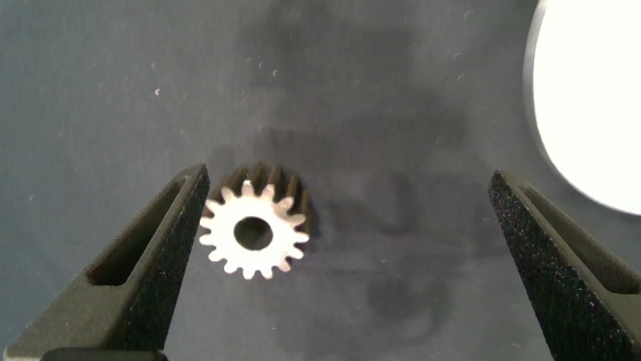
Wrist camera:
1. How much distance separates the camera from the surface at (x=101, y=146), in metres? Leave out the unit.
0.159
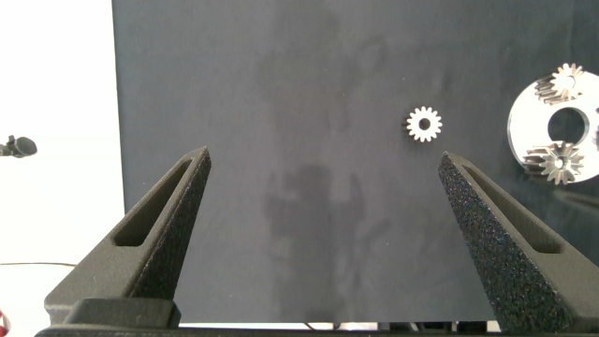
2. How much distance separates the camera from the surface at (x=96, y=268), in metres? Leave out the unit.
0.069
